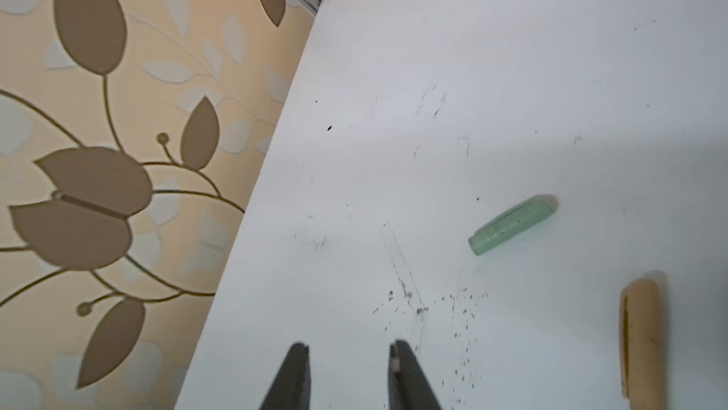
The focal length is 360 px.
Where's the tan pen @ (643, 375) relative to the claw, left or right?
For the tan pen @ (643, 375), it's right.
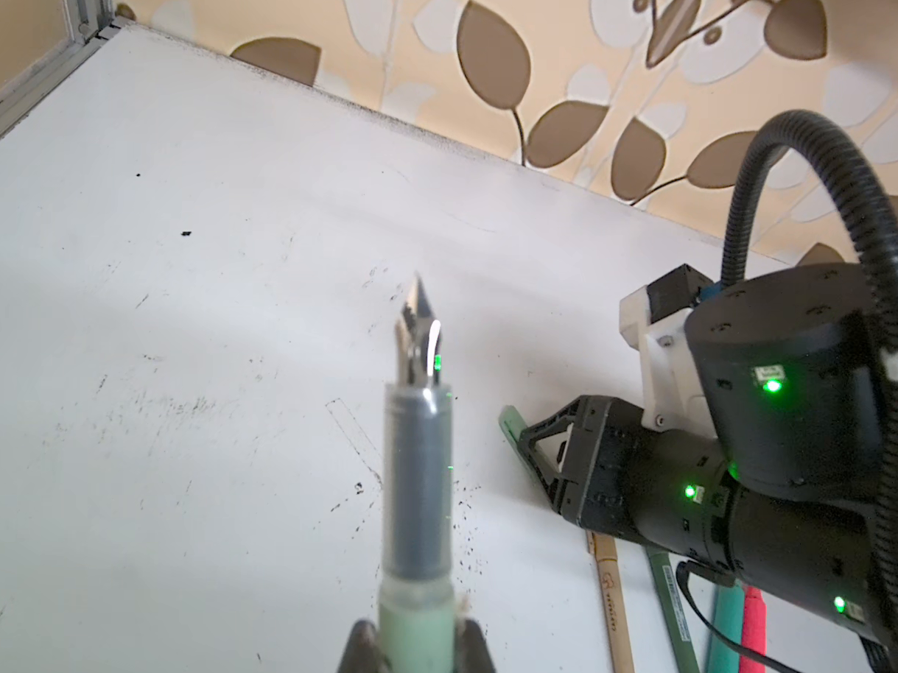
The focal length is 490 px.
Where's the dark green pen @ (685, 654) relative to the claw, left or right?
For the dark green pen @ (685, 654), it's right.
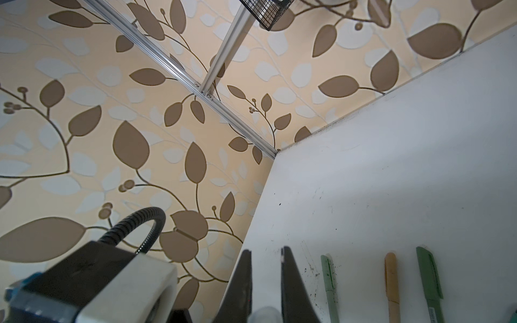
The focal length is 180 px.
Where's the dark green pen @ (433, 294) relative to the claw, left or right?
For the dark green pen @ (433, 294), it's right.
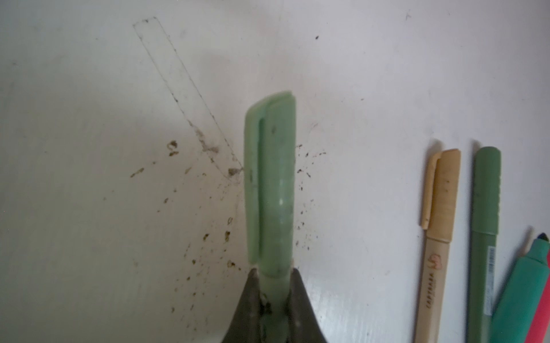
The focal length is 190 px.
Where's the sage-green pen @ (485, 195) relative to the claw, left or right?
For the sage-green pen @ (485, 195), it's right.
